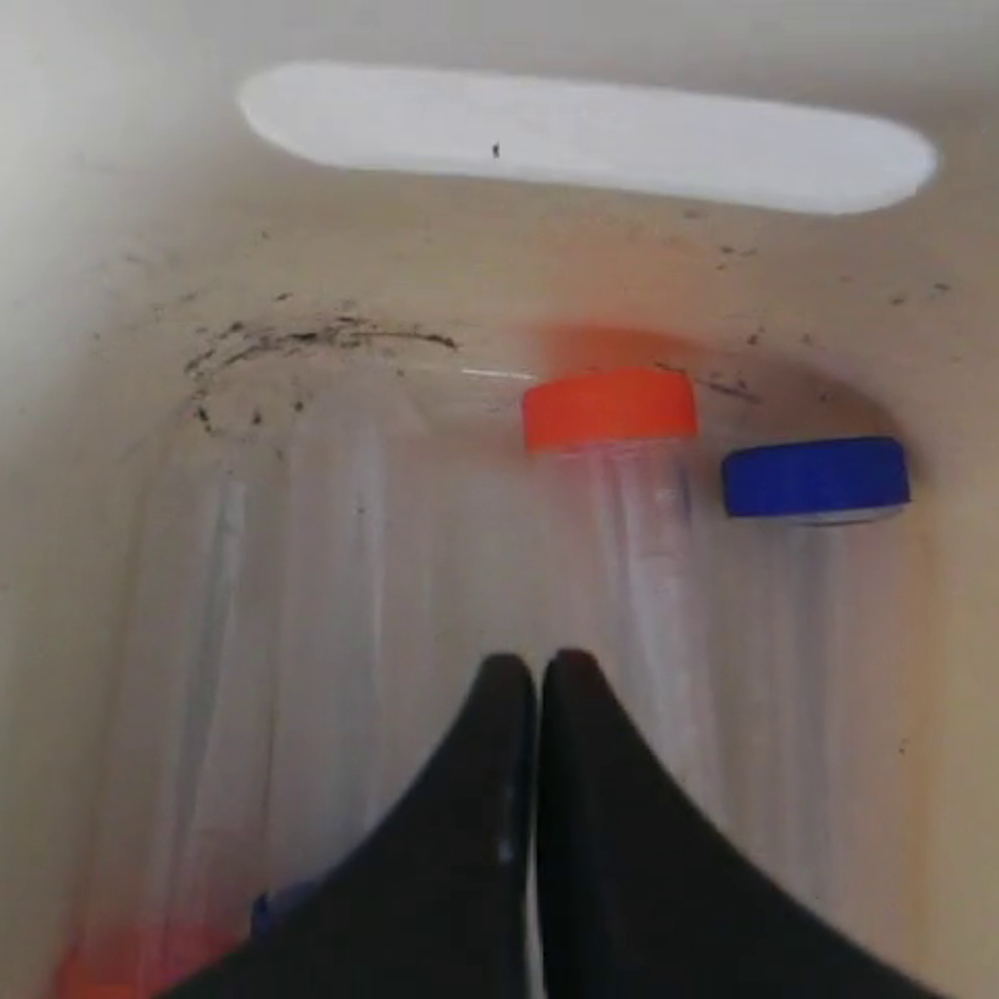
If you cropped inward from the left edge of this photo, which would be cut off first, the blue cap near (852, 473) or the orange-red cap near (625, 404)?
the orange-red cap
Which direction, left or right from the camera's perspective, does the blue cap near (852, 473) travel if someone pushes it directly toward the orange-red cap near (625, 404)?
left
